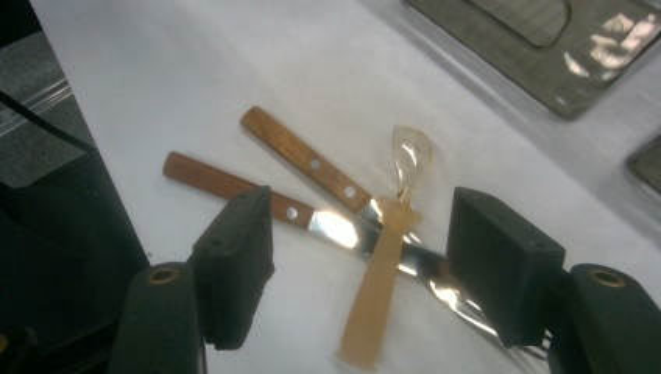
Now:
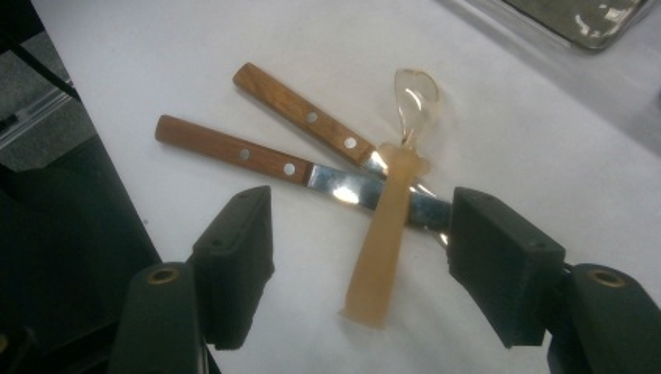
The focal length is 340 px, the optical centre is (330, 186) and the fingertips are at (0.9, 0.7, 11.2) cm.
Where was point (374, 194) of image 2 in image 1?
[371, 241]
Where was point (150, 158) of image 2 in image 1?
[156, 191]
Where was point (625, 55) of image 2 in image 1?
[595, 123]
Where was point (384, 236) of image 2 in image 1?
[379, 279]
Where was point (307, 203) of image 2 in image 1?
[307, 245]
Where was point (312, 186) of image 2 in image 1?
[312, 229]
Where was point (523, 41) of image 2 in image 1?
[507, 103]
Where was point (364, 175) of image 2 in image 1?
[361, 223]
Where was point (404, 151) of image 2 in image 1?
[399, 204]
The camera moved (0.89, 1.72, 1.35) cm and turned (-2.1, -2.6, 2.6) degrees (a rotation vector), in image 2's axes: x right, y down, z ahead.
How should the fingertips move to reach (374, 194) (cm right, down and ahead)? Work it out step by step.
Match in image 1: (371, 241)
Lens distortion: small
Corrected for the turn = (371, 241) rotated by (2.1, 2.6, -2.6) degrees = (389, 226)
Disparity in y = 226 − 194 = 32 px
Pixels from centre = 226 − 186 = 40 px
Depth = (focal length × move down − pixels from centre × move ahead) / disparity = (340 × 1.72 − 40 × 1.35) / 32 = (584.8 − 54) / 32 = 530.8 / 32 = 16.6 cm
Right of the camera = (x − centre x) × depth / focal length = (374 − 330) × 16.6 / 340 = 2.1 cm
Down from the camera = (y − centre y) × depth / focal length = (194 − 186) × 16.6 / 340 = 0.4 cm
From the fingertips = (right, down, depth) − fingertips = (2.1, 0.4, 16.6) − (0.9, 0.7, 11.2) = (1.2, -0.3, 5.4) cm
Between the fingers? no
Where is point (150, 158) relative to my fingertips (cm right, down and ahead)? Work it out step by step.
Match in image 1: (156, 191)
Lens distortion: small
Corrected for the turn = (156, 191) rotated by (2.1, 2.6, -2.6) degrees = (175, 186)
Disparity in y = 186 − 158 = 28 px
Pixels from centre = 186 − 186 = 0 px
Depth = (focal length × move down − pixels from centre × move ahead) / disparity = (340 × 1.72 − 0 × 1.35) / 28 = (584.8 − 0) / 28 = 584.8 / 28 = 20.9 cm
Right of the camera = (x − centre x) × depth / focal length = (150 − 330) × 20.9 / 340 = -11.1 cm
Down from the camera = (y − centre y) × depth / focal length = (158 − 186) × 20.9 / 340 = -1.7 cm
From the fingertips = (right, down, depth) − fingertips = (-11.1, -1.7, 20.9) − (0.9, 0.7, 11.2) = (-12.0, -2.4, 9.7) cm
Between the fingers? no
